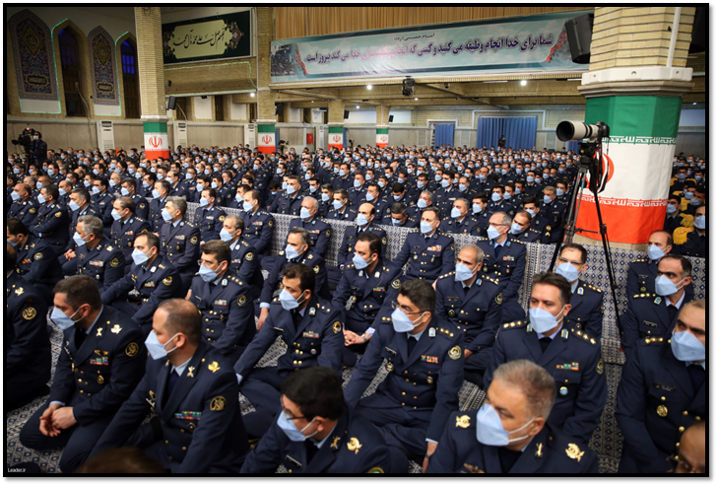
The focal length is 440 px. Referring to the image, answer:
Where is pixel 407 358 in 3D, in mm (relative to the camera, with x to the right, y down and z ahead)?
(289, 691, 2623)

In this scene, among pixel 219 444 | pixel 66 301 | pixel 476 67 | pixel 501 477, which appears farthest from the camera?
pixel 476 67

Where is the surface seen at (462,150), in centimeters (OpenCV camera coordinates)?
(590, -528, 2494)

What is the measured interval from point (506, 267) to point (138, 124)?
24.4 metres

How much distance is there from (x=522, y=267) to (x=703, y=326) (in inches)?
93.8

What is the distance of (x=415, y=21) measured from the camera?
15227 mm

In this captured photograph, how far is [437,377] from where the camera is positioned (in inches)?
103

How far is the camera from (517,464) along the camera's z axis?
175 centimetres

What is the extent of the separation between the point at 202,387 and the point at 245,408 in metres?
1.18

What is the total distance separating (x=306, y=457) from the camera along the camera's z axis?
1918 millimetres

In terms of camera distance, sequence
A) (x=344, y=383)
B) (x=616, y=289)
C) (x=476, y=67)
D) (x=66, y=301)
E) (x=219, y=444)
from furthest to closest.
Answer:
(x=476, y=67) > (x=616, y=289) > (x=344, y=383) > (x=66, y=301) > (x=219, y=444)

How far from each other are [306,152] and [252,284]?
16694mm

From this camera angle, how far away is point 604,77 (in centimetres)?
468

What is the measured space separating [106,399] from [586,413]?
2.66 metres

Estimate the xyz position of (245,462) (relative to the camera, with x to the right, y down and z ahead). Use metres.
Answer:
(-0.53, 1.02, 2.03)

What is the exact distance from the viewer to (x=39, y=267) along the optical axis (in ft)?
14.4

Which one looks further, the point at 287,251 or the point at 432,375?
the point at 287,251

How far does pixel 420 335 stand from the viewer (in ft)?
8.64

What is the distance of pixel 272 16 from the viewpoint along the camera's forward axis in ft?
61.0

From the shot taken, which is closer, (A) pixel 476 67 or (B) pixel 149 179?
(B) pixel 149 179

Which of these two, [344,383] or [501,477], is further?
[344,383]

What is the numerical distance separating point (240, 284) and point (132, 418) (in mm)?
1315

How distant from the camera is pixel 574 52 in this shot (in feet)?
18.8
